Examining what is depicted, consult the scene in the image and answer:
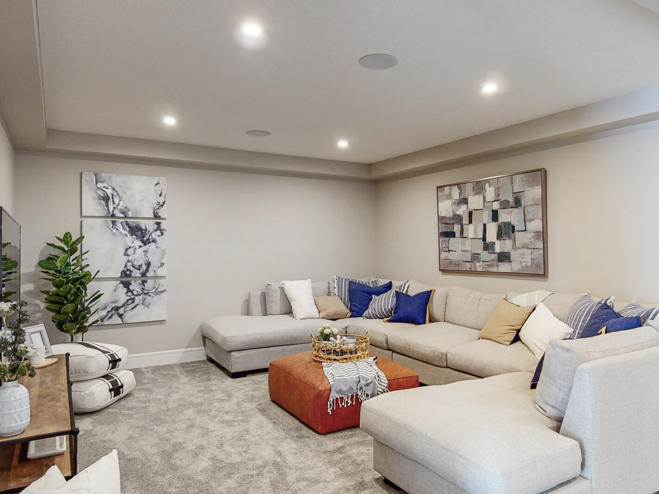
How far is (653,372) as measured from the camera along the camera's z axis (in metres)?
2.25

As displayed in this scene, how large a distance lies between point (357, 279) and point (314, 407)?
355 centimetres

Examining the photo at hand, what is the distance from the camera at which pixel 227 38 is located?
108 inches

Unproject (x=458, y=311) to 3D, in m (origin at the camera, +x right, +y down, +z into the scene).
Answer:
(1.37, 0.68, 5.02)

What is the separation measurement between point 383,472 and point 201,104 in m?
3.05

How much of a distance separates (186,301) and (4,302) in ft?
10.9

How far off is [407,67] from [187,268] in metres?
3.74

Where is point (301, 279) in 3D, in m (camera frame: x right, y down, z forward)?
(-0.36, 0.43, 6.55)

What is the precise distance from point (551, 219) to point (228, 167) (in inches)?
149

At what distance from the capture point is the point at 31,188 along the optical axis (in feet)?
16.8

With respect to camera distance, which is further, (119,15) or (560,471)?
(119,15)

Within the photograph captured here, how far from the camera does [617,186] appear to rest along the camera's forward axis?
3871mm

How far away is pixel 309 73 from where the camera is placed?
3.27 metres

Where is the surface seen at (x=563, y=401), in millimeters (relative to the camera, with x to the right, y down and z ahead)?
(1101, 731, 2202)

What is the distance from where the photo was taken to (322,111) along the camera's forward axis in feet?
13.7

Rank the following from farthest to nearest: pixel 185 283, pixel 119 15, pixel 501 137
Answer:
pixel 185 283
pixel 501 137
pixel 119 15

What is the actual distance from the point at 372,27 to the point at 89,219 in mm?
3994

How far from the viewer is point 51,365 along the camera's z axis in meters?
3.47

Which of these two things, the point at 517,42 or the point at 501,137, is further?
the point at 501,137

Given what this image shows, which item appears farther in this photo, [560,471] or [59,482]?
[560,471]

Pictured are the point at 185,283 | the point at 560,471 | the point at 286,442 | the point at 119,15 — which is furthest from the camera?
the point at 185,283

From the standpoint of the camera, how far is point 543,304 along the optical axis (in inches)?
157

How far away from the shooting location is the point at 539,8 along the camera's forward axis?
2.28m
